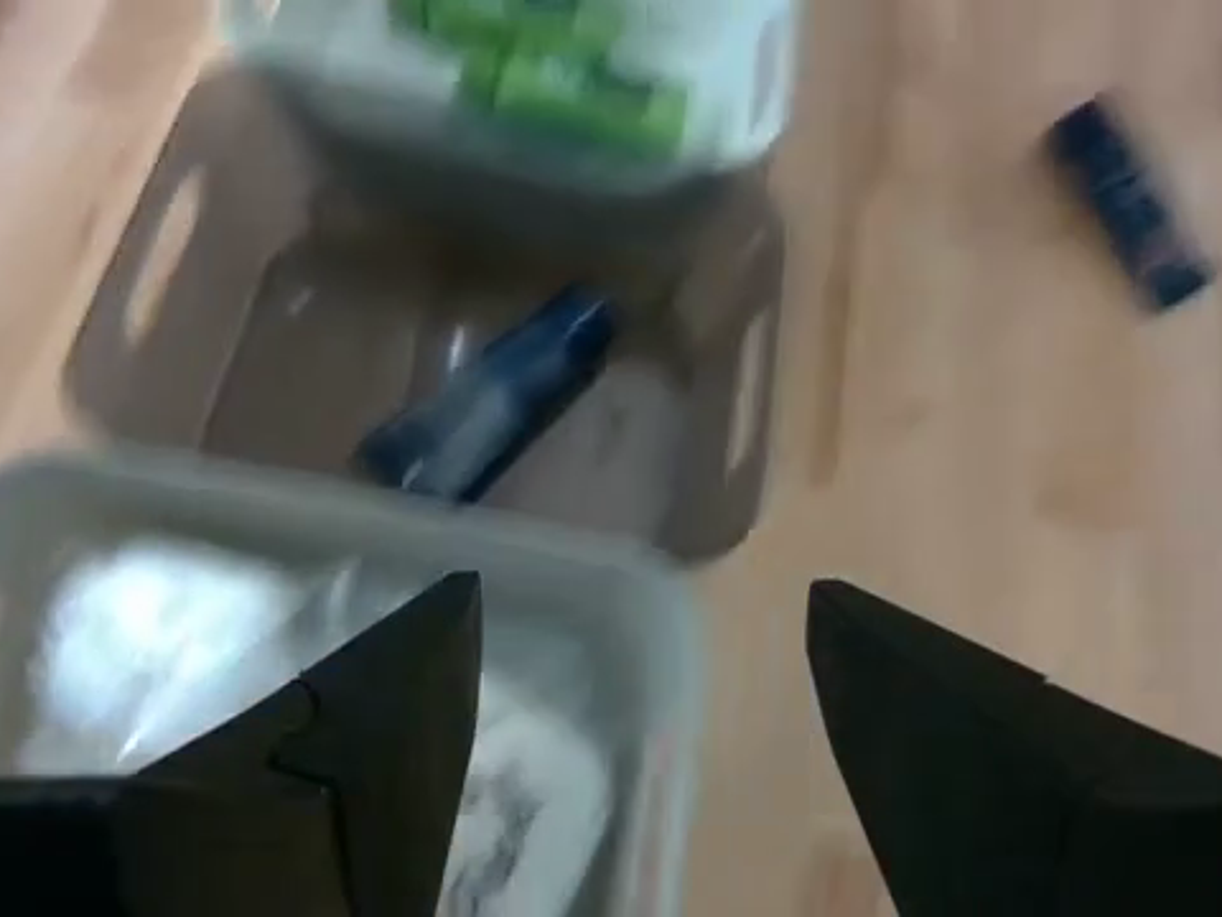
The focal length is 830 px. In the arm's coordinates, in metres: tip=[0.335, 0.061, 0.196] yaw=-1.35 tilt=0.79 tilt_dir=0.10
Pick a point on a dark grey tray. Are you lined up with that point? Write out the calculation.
Dark grey tray: pixel (301, 296)
Spot straight below the gripper: (538, 753)
Offset right in the image ~ -0.098 m
Offset up in the image ~ 0.167 m
Image right, in the arm's axes = (cos(yaw), sin(yaw)) = (cos(-1.35), sin(-1.35)) = (0.219, -0.976)
Image up, in the arm's axes = (-sin(yaw), cos(yaw)) = (0.976, 0.219)
Move = offset right * image right + offset up * image up = -0.098 * (0.219, -0.976) + 0.167 * (0.976, 0.219) = (0.142, 0.132) m
Goal = tip + move = (0.335, 0.061) + (0.142, 0.132) = (0.477, 0.193) m
Distance to move = sqrt(0.142**2 + 0.132**2) = 0.194 m
Lined up (within 0.02 m)? 0.194 >= 0.02, so no
